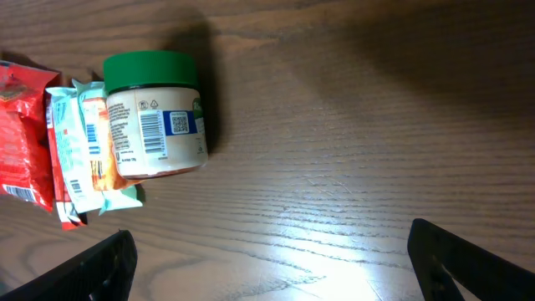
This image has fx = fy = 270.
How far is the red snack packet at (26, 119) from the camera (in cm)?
29.9
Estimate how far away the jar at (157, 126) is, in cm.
18.1
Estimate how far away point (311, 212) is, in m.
0.208
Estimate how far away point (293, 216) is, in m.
0.214
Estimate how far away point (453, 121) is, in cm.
16.8
